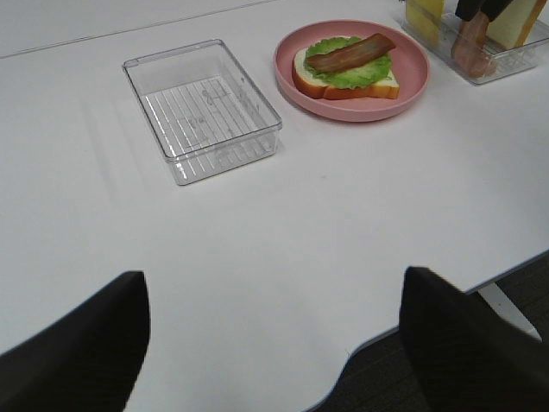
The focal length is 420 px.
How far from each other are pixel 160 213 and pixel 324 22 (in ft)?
1.272

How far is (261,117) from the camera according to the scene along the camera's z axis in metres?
0.509

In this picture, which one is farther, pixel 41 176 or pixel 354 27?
pixel 354 27

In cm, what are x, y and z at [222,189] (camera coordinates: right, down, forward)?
(-5.7, -1.8, 46.7)

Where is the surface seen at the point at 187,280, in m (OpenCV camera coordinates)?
(-0.080, 0.068, 0.398)

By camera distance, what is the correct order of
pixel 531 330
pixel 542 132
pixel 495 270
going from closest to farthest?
pixel 495 270 < pixel 542 132 < pixel 531 330

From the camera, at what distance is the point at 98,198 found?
456 millimetres

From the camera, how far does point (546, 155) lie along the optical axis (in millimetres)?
509

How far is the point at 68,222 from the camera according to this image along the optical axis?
0.435 metres

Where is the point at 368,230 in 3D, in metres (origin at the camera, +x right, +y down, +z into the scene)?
(0.096, 0.025, 0.437)

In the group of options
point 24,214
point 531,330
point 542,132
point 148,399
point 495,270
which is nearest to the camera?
point 148,399

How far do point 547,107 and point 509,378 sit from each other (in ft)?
2.001

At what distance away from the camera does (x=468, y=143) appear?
0.520 m

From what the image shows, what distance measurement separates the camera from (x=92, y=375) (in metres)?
0.087

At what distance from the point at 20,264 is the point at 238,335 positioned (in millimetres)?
218

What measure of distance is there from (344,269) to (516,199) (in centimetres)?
21.5

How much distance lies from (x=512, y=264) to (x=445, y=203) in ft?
0.282

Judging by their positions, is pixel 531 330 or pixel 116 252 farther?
pixel 531 330

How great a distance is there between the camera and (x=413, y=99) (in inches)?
20.80

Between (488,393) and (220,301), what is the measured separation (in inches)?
12.70

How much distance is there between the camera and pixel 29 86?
1.863ft

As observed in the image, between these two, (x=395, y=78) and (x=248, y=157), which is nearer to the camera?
(x=248, y=157)

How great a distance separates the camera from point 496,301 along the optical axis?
3.926 ft
